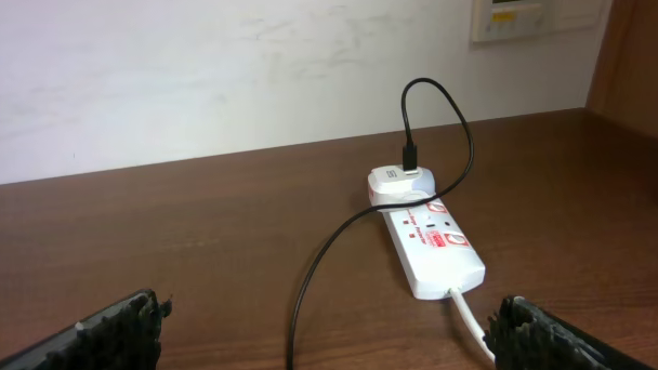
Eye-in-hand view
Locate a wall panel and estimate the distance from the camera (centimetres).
(518, 9), 54.9cm

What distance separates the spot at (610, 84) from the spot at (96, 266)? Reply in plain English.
The spot at (96, 266) lies at a distance from the spot at (610, 84) of about 82.7cm.

